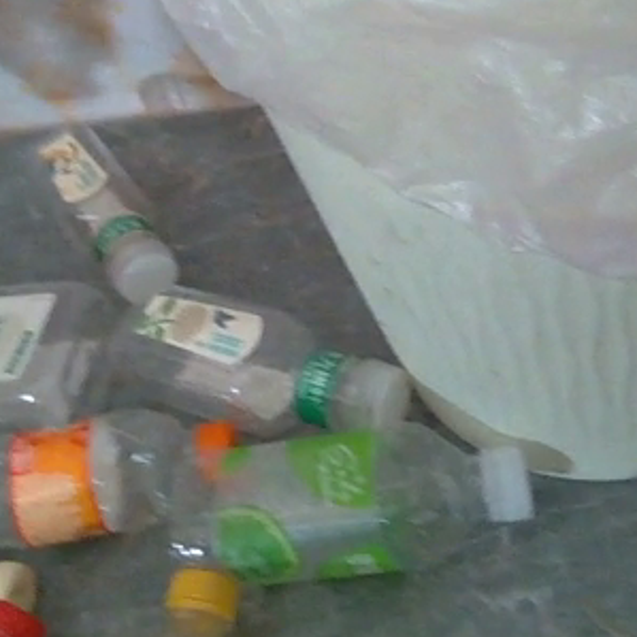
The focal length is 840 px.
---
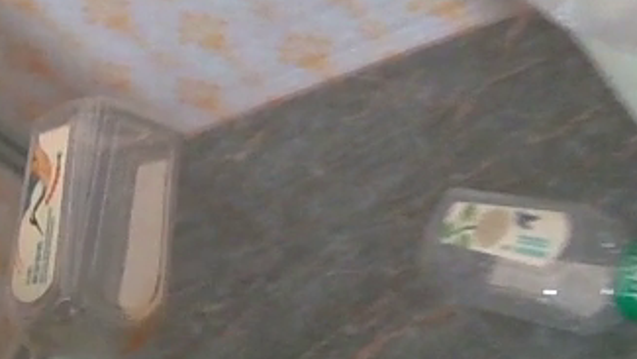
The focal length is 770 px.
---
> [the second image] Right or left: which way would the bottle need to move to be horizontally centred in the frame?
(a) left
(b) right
(a)
